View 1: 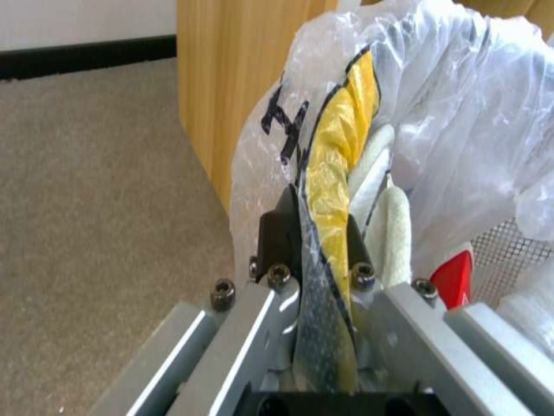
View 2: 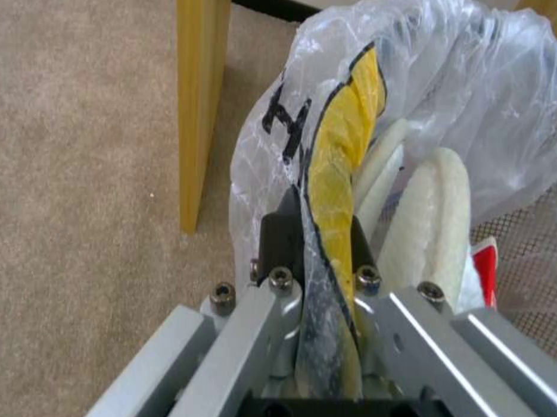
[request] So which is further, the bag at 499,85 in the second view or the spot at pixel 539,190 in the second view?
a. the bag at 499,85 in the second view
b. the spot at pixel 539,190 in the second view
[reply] b
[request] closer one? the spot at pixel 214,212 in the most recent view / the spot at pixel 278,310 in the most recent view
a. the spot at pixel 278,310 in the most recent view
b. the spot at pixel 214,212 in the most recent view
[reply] a
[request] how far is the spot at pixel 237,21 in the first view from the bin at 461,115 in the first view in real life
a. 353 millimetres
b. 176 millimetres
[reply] a
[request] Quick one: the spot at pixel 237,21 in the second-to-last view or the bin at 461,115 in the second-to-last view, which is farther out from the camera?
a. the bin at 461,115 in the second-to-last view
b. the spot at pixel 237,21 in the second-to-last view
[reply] b
